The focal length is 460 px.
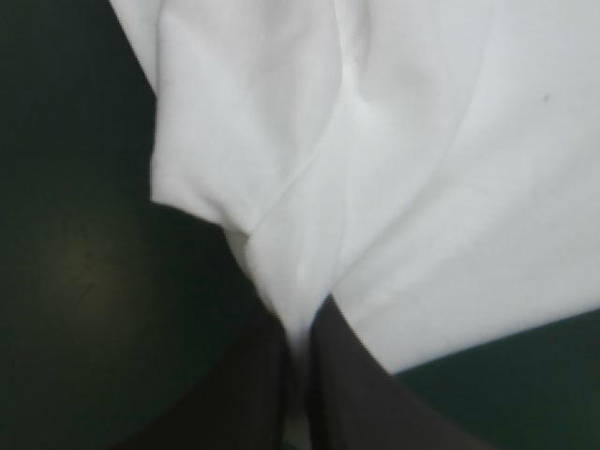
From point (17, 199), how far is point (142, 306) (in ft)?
0.23

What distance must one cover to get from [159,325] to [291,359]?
132 mm

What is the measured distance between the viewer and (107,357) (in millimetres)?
213

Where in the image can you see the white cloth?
(375, 169)

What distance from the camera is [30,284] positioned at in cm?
20.7

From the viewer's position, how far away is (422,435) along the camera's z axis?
2.38 inches

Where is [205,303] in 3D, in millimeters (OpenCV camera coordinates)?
(-41, 46, 212)

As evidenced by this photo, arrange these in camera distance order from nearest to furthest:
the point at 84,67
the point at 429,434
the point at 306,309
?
the point at 429,434 < the point at 306,309 < the point at 84,67

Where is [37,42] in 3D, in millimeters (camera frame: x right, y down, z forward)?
(-108, -67, 196)

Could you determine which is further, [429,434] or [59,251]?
[59,251]

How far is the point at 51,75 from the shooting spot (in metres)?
0.20

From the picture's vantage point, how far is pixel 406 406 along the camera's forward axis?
0.226 feet

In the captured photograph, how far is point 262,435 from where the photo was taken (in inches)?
2.39

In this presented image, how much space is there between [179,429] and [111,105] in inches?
6.63

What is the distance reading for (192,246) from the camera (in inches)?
8.20

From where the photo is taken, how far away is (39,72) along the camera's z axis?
0.647 ft

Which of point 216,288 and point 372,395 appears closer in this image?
point 372,395

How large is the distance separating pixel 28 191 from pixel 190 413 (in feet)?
0.56
